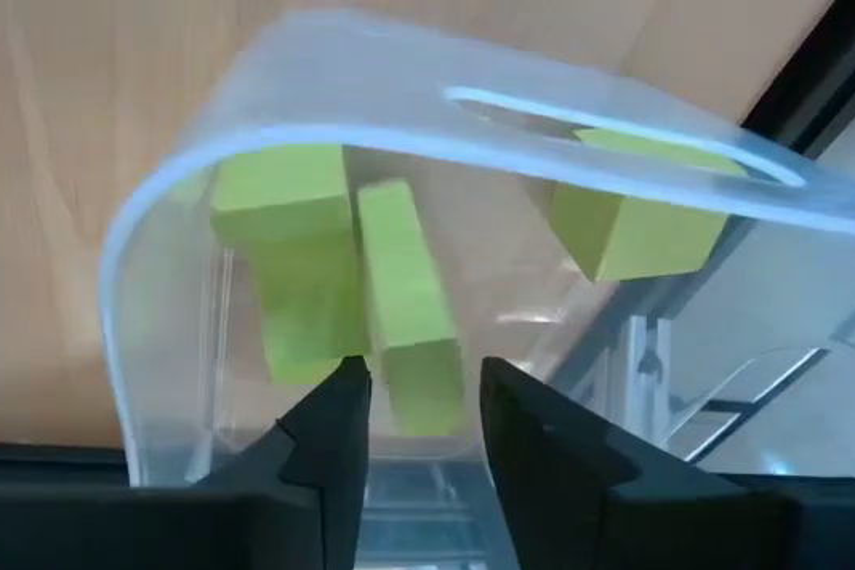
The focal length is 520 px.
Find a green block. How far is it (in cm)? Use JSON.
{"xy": [412, 317], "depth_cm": 10.0}
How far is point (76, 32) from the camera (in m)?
0.11
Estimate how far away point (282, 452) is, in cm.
6.6
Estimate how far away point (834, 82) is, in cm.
15.4
